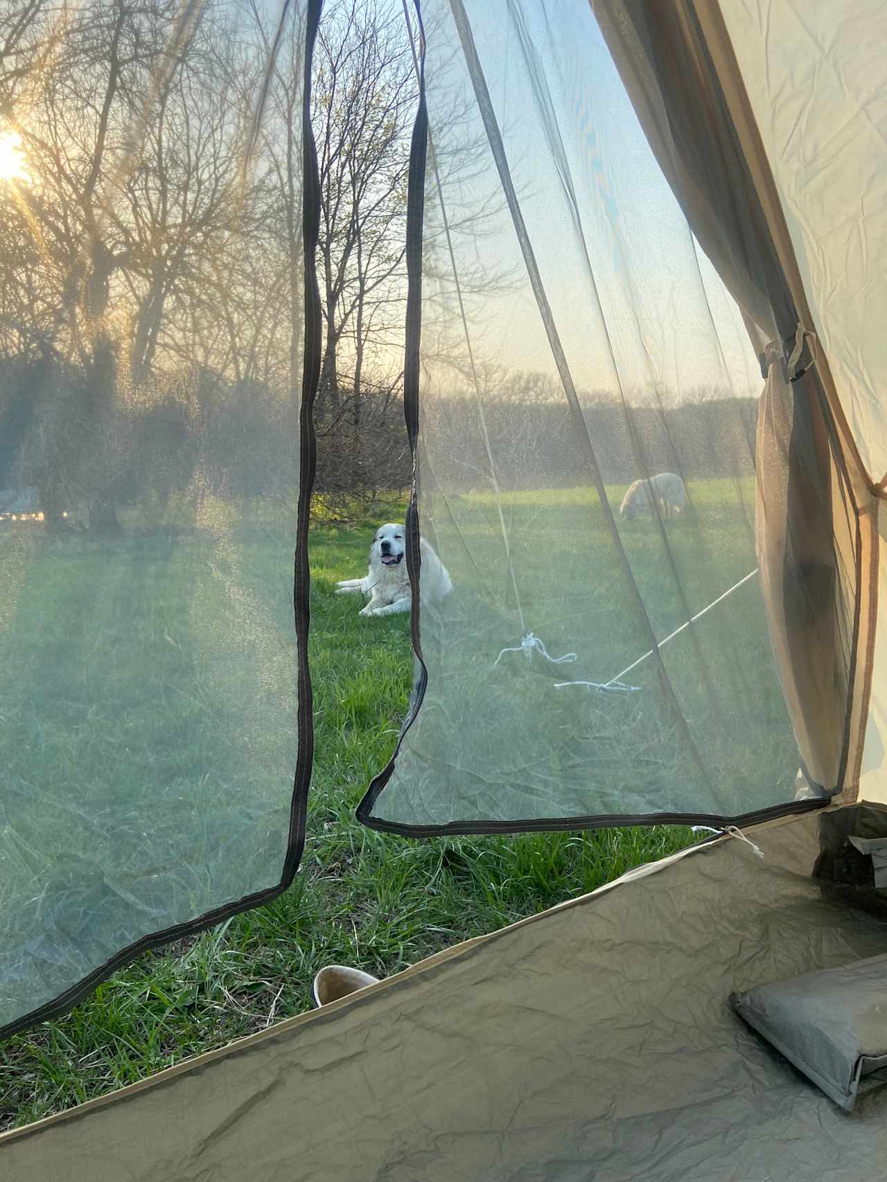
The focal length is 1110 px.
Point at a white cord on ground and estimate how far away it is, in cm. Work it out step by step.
Location: (538, 648)
Opposite edges: (503, 649), (575, 655)
Apparent size = sqrt((575 - 503)**2 + (655 - 649)**2) = 72 px
Actual size ~ 27.1 cm
Distance from the camera = focal length * actual size / apparent size = 1110 * 27.1 / 72 = 417.8 cm
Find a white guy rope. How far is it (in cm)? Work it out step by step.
Location: (619, 677)
Opposite edges: (555, 687), (756, 573)
Apparent size = sqrt((756 - 555)**2 + (687 - 573)**2) = 231 px
Actual size ~ 89.5 cm
Distance from the camera = focal length * actual size / apparent size = 1110 * 89.5 / 231 = 430.1 cm
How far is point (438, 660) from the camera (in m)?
4.061
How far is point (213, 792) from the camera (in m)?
3.560
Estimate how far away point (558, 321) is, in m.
3.992
